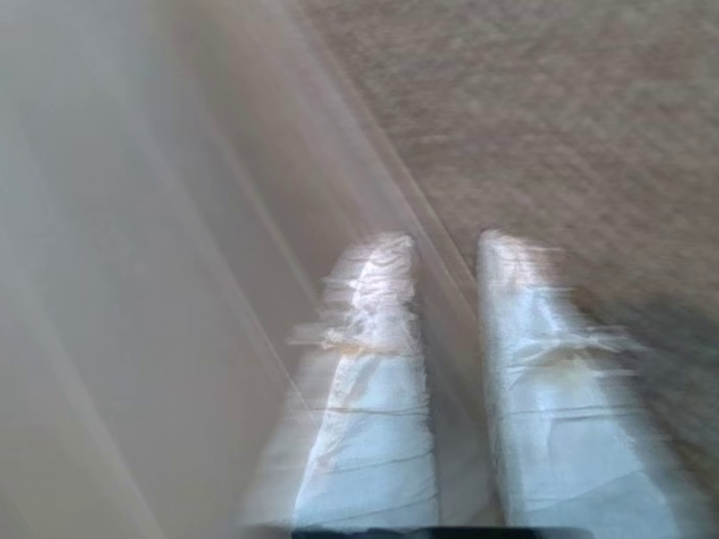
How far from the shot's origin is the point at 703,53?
0.474 ft

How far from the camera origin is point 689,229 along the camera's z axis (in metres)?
0.103

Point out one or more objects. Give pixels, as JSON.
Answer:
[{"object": "lid", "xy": [52, 276]}]

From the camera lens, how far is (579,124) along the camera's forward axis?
0.481 ft

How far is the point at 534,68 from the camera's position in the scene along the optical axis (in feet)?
0.518

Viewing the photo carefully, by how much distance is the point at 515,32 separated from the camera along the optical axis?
0.162m

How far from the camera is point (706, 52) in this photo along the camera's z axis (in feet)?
0.474
